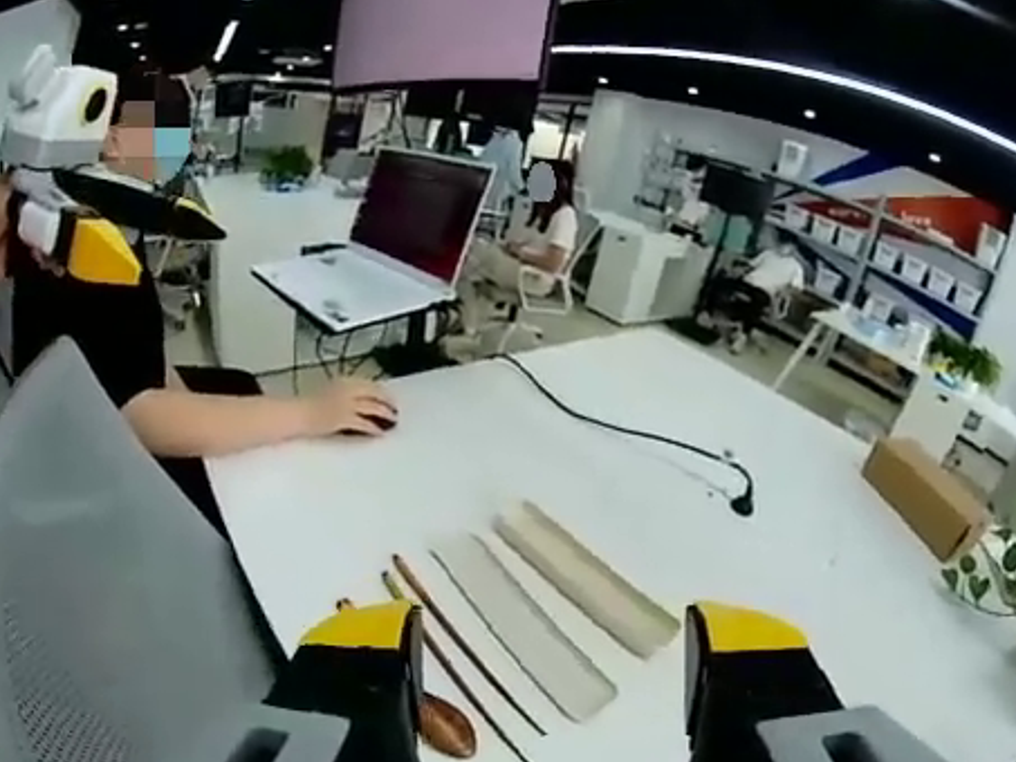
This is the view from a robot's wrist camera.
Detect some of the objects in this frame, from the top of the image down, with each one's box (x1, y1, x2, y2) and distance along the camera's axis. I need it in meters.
green potted plant: [262, 146, 314, 190]; 2.531 m
laptop: [253, 148, 493, 334]; 0.853 m
white office chair: [496, 211, 601, 352]; 2.801 m
white cabinet: [585, 213, 709, 325]; 3.816 m
cardboard box: [861, 437, 989, 563]; 0.651 m
beige flat strip: [496, 502, 680, 659]; 0.451 m
beige flat strip: [433, 536, 617, 722]; 0.416 m
wooden spoon: [336, 598, 478, 760]; 0.300 m

